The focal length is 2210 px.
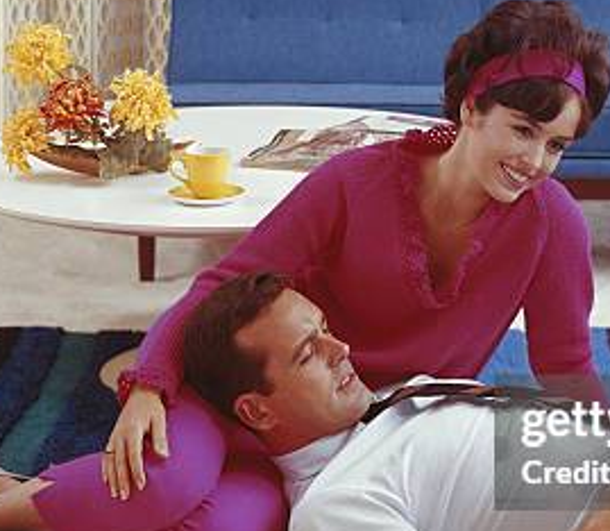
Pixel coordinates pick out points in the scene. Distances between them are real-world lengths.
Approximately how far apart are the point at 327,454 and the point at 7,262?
1.99 metres

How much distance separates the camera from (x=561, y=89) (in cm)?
277

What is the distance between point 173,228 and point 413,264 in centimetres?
63

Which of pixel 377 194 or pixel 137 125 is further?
pixel 137 125

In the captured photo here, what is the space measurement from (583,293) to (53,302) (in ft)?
5.49

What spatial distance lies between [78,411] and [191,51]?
1.68m

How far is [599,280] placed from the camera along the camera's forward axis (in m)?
4.67

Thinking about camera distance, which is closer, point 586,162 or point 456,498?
point 456,498

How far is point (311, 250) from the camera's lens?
118 inches

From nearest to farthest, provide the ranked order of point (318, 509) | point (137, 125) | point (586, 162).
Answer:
1. point (318, 509)
2. point (137, 125)
3. point (586, 162)

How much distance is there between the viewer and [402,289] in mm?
2976

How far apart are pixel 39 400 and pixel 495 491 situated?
1.18 meters

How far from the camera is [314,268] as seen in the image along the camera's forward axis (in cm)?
304

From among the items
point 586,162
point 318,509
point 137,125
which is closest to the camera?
point 318,509

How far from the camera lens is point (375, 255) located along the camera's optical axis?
297 centimetres

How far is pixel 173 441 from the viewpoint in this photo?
2815 millimetres

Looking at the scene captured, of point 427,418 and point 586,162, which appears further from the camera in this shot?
point 586,162

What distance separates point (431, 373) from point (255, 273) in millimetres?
315

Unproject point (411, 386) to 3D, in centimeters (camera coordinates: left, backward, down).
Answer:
(-14, -289, 16)

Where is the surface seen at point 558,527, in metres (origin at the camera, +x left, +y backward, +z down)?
(-0.31, -2.71, 0.32)

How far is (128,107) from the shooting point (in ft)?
12.3

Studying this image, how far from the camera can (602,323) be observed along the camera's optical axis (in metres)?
4.28

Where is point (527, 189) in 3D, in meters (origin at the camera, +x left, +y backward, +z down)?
(-0.29, -2.90, -0.10)
